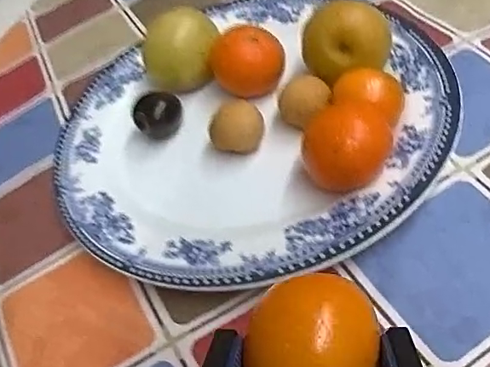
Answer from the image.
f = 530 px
Q1. For which would a laser rangefinder at the camera measure a shorter light flight time: the small tan fruit at column 239, row 125 or the orange at column 309, row 363?
A1. the orange

Q2. Would it be incorrect to say the small tan fruit at column 239, row 125 sits farther from the lens than the orange at column 309, row 363?
A2. no

Q3. Coming at the small tan fruit at column 239, row 125 from the same side as the dark fruit at column 158, row 113: is that the left or right in the camera image?
A3. left

Q4. Starting from the middle of the photo, should the arm slide left or right to touch the dark fruit at column 158, row 113?
A4. left

